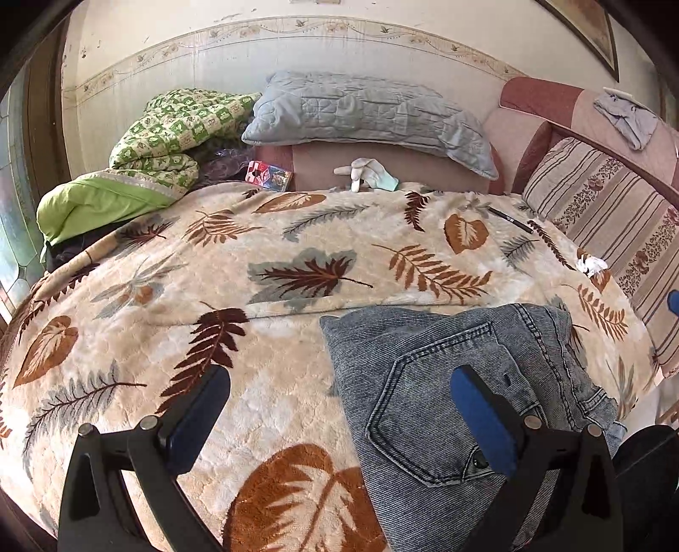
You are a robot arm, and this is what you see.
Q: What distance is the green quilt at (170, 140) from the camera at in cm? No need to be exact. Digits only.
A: 44
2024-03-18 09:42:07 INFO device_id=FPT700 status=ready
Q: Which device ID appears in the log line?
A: The device ID is FPT700.
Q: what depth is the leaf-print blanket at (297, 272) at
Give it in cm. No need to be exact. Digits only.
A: 34
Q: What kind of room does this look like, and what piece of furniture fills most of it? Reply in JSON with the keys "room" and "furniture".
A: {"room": "bedroom", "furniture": "bed"}
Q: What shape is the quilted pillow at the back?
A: It is a long, puffy rectangle.
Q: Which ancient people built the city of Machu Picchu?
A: Machu Picchu was built by the Inca.
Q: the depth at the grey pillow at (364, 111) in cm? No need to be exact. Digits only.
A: 49
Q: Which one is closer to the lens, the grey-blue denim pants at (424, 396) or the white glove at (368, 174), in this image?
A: grey-blue denim pants
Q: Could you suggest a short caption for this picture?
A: Folded denim on a cozy bed
